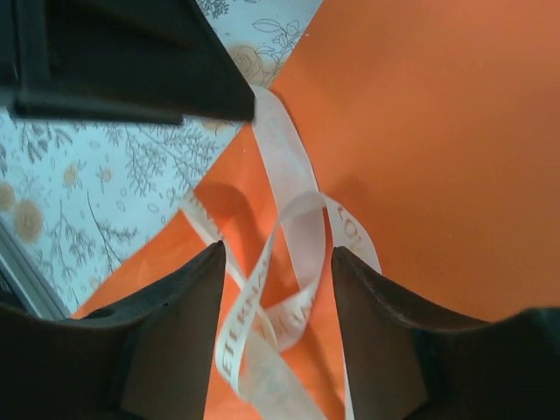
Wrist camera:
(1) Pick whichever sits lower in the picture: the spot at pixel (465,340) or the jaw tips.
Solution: the spot at pixel (465,340)
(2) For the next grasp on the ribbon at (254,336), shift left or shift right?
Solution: left
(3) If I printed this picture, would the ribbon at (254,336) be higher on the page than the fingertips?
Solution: no
